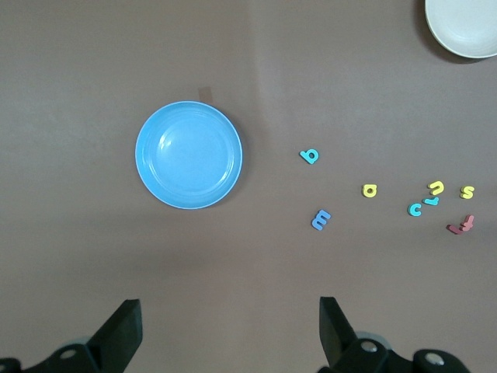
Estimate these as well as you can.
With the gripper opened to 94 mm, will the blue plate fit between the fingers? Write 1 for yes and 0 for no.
0

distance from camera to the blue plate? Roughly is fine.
Around 571 mm.

